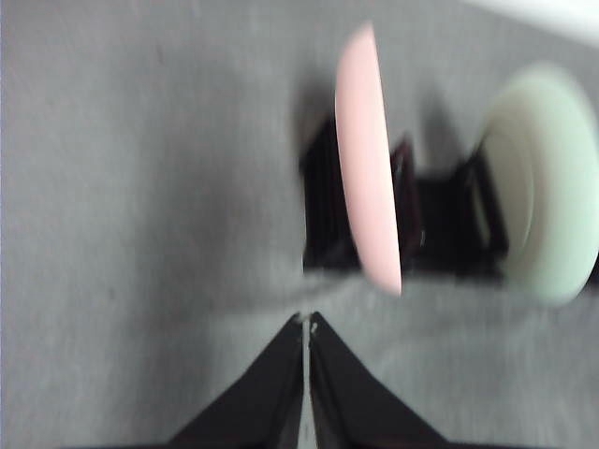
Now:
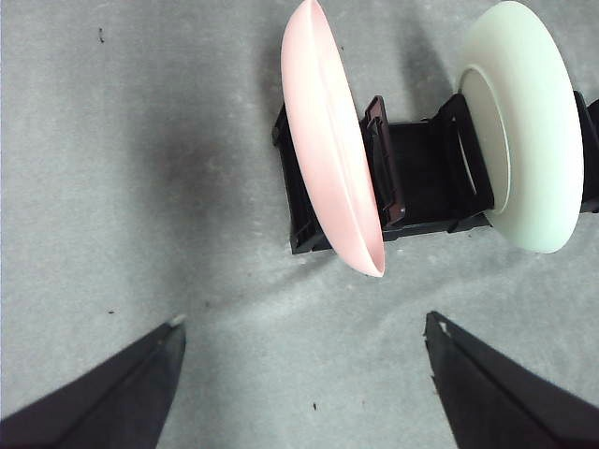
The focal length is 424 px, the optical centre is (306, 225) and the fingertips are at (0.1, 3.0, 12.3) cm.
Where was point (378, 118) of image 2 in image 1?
[404, 159]
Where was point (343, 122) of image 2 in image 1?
[384, 144]
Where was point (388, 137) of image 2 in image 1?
[412, 177]
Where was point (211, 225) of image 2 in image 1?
[228, 233]
